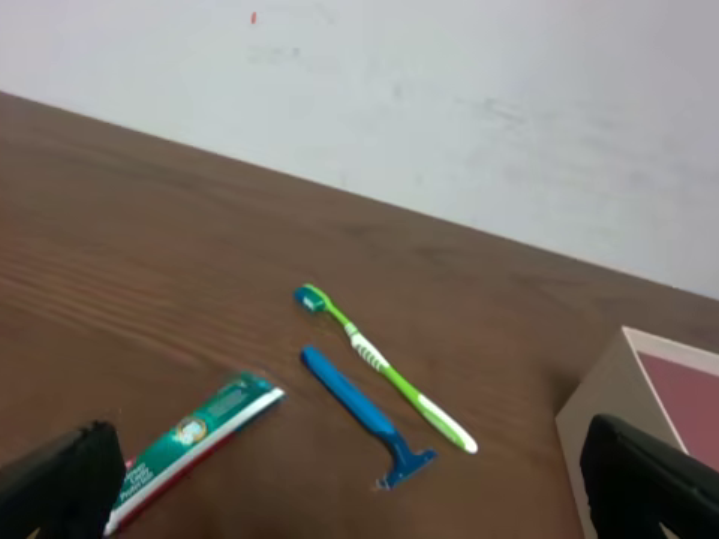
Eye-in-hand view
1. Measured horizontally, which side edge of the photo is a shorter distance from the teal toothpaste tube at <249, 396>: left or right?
left
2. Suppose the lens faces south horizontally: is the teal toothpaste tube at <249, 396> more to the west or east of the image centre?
east
